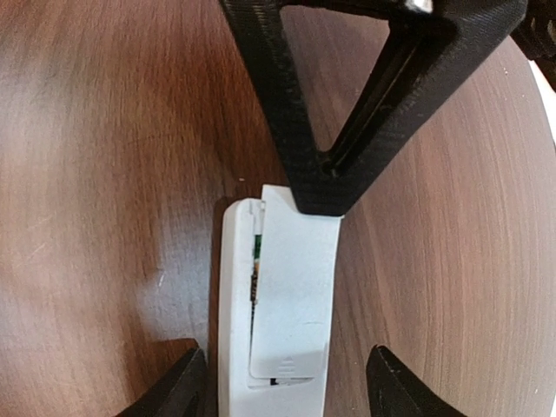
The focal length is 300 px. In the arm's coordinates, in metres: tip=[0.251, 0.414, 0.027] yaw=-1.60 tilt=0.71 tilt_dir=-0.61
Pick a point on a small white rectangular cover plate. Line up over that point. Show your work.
Small white rectangular cover plate: at (292, 321)
Where the gripper would land: (287, 364)
Gap right in the image ~ -0.003 m
Gap up in the image ~ 0.018 m
Image right, in the arm's axes = (cos(yaw), sin(yaw)) = (cos(-1.60), sin(-1.60)) = (-0.029, -1.000)
Image up, in the arm's axes = (-sin(yaw), cos(yaw)) = (1.000, -0.029)
Move = gap right * image right + gap up * image up = -0.003 * (-0.029, -1.000) + 0.018 * (1.000, -0.029) = (0.018, 0.002) m
Target = tip + move = (0.251, 0.414) + (0.018, 0.002) = (0.269, 0.416) m
Length of the move = sqrt(0.018**2 + 0.002**2) = 0.018 m
Lined up already (within 0.02 m)? 0.018 < 0.02, so yes
